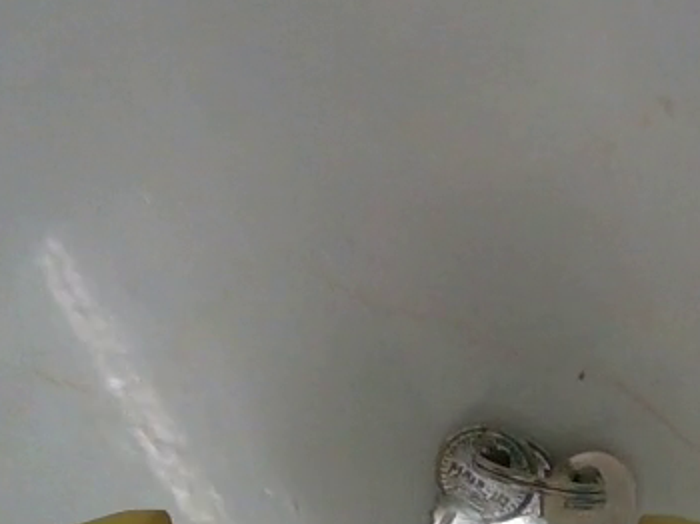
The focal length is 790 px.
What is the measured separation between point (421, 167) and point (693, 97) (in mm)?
45

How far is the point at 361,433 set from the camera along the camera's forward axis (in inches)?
5.26

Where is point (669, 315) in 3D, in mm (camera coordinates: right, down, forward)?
(52, 9, 124)

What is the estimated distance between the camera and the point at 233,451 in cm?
13.8

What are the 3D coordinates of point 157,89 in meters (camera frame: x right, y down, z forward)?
(-0.033, -0.030, 0.138)

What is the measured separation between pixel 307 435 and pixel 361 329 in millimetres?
21

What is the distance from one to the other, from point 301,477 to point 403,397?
0.023m

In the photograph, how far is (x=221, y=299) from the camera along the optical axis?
137 mm

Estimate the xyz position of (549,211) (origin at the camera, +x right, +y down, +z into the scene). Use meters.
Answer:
(0.033, -0.008, 0.127)

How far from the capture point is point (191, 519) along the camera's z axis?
0.139 m

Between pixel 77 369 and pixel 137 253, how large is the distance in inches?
0.93

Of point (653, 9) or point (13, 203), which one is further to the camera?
point (13, 203)

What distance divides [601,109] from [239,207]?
6.2 cm

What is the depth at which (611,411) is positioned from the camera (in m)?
0.126

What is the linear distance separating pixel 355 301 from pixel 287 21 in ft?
0.160

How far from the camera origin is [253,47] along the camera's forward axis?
135 millimetres

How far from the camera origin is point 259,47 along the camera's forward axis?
0.442 ft

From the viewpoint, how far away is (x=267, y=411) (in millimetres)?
136

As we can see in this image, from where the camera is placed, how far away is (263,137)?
0.443 ft
